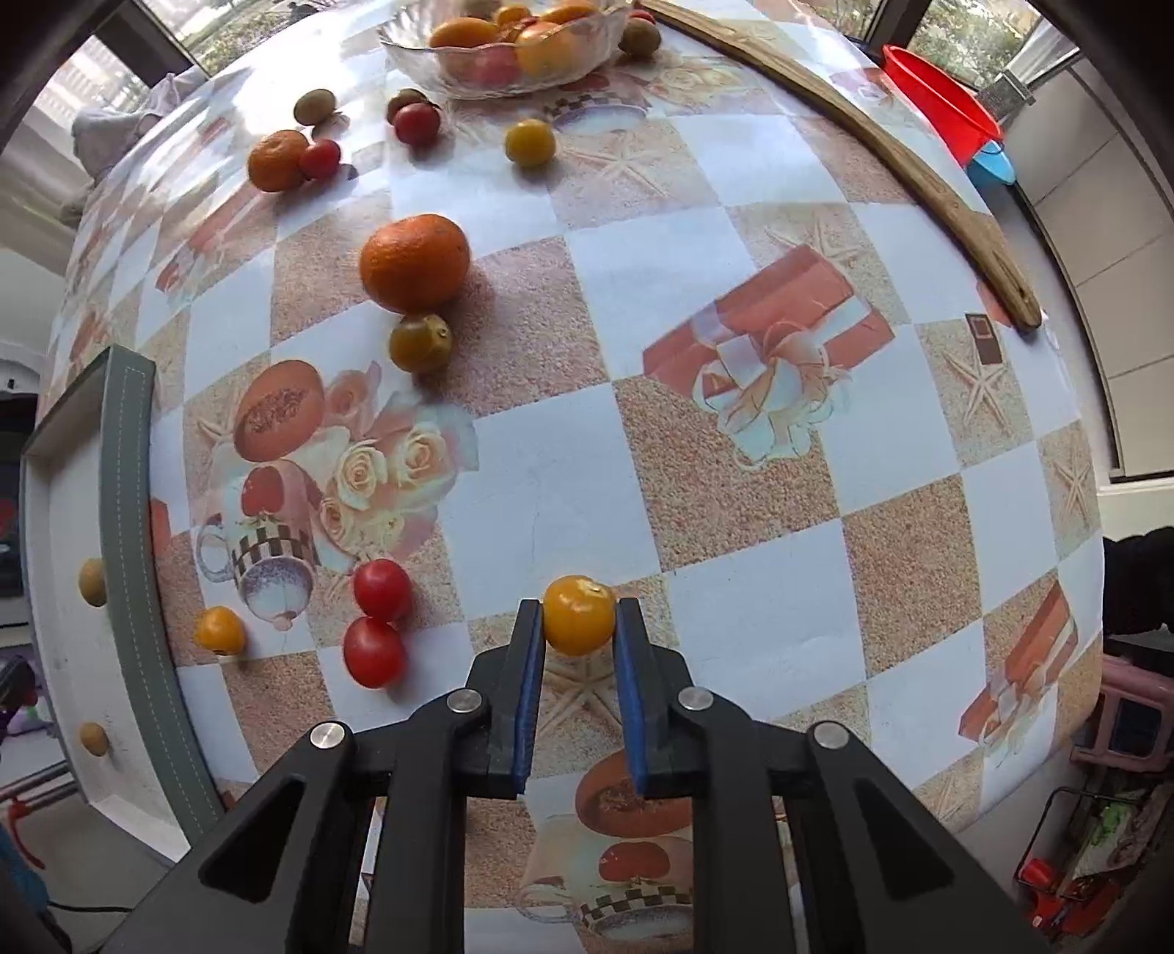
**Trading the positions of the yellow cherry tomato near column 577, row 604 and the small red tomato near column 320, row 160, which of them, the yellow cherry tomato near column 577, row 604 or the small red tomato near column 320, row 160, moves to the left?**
The yellow cherry tomato

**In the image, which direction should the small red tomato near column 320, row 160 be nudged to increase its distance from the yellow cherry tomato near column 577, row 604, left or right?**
Left

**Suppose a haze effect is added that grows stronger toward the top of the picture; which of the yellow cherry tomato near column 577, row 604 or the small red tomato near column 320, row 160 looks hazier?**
The small red tomato

